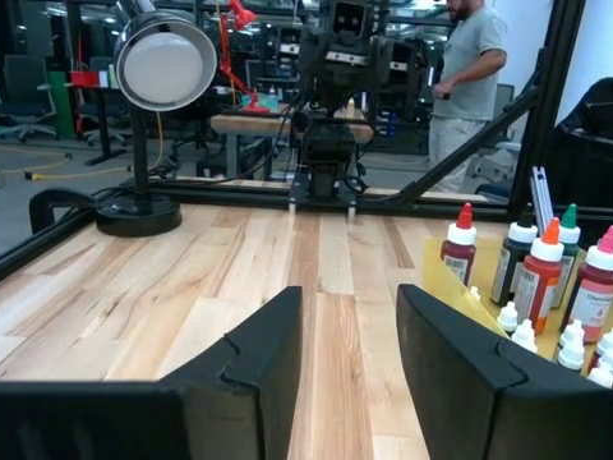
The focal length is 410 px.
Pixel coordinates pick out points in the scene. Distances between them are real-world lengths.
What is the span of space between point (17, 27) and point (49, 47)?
266 millimetres

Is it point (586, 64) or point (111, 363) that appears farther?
point (586, 64)

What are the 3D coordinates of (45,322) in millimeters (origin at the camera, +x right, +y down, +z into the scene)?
(-251, 89, 400)

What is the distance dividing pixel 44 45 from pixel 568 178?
14.052ft

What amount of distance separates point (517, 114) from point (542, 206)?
0.571 feet

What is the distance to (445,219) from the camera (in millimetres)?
762

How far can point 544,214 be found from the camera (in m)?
0.67

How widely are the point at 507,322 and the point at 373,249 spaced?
0.25 m

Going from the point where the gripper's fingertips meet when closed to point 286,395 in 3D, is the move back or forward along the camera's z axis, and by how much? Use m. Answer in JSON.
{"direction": "back", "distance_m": 0.027}

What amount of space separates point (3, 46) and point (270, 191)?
13.727 feet

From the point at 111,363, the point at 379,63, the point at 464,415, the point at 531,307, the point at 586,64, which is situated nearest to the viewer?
the point at 464,415

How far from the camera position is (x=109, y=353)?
0.36 meters

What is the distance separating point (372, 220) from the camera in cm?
73.5

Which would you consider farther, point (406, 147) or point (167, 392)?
point (406, 147)

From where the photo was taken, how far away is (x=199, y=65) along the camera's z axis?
53.8 centimetres

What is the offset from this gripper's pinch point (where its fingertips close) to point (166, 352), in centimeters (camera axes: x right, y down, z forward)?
(-13.7, 8.9, 26.0)

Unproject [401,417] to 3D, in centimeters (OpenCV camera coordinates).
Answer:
(7.2, 14.2, 31.0)

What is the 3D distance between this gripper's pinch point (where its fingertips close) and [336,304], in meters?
0.36

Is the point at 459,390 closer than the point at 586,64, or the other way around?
the point at 459,390

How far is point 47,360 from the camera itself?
0.35 metres

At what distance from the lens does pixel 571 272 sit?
48.8 centimetres

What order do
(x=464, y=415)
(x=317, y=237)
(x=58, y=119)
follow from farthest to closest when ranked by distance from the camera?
1. (x=58, y=119)
2. (x=317, y=237)
3. (x=464, y=415)

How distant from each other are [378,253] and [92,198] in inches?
17.78

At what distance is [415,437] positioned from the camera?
0.29m

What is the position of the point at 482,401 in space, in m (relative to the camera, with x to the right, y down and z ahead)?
(0.027, 0.027, 0.063)

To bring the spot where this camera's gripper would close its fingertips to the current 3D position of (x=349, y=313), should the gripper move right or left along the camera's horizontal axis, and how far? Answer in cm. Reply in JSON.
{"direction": "right", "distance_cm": 3.4}

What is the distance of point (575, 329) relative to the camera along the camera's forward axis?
34.1 centimetres
